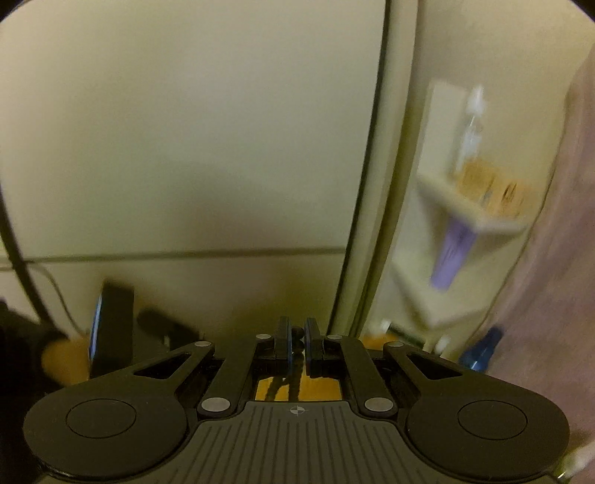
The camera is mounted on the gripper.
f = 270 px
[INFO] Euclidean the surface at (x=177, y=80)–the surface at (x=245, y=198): 25.7 cm
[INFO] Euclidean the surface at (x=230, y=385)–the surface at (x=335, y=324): 74.1 cm
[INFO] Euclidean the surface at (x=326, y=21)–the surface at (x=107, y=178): 48.6 cm
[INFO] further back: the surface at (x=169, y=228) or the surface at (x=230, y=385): the surface at (x=169, y=228)
